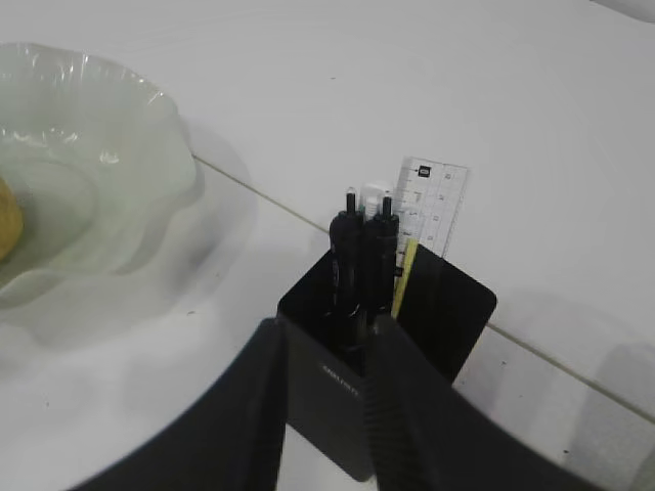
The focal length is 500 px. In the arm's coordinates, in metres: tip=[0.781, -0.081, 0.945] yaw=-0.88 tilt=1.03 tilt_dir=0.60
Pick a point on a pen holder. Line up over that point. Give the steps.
Pen holder: pixel (325, 394)
Going straight down, the gripper lands at: (267, 463)
Gap right in the picture ≈ 0.020 m
Gap up in the picture ≈ 0.017 m
Picture right, in the arm's axes = (cos(yaw), sin(yaw)) = (cos(-0.88), sin(-0.88)) = (0.637, -0.771)
Picture up, in the arm's axes = (-sin(yaw), cos(yaw)) = (0.771, 0.637)
Move = gap right * picture right + gap up * picture up = 0.020 * (0.637, -0.771) + 0.017 * (0.771, 0.637) = (0.026, -0.005) m
Target = tip + move = (0.781, -0.081) + (0.026, -0.005) = (0.807, -0.086) m
Length of the move = sqrt(0.026^2 + (-0.005)^2) = 0.026 m
Lined up to begin with (within 0.02 m)? 0.026 >= 0.02, so no
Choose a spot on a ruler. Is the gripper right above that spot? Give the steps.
Ruler: pixel (430, 205)
Going straight down, the gripper lands at: (267, 463)
Gap right in the picture ≈ 0.060 m
Gap up in the picture ≈ 0.088 m
Picture right, in the arm's axes = (cos(yaw), sin(yaw)) = (cos(-0.88), sin(-0.88)) = (0.637, -0.771)
Picture up, in the arm's axes = (-sin(yaw), cos(yaw)) = (0.771, 0.637)
Move = gap right * picture right + gap up * picture up = 0.060 * (0.637, -0.771) + 0.088 * (0.771, 0.637) = (0.106, 0.010) m
Target = tip + move = (0.781, -0.081) + (0.106, 0.010) = (0.887, -0.071) m
Length of the move = sqrt(0.106^2 + 0.010^2) = 0.106 m
Lined up (within 0.02 m)? 0.106 >= 0.02, so no
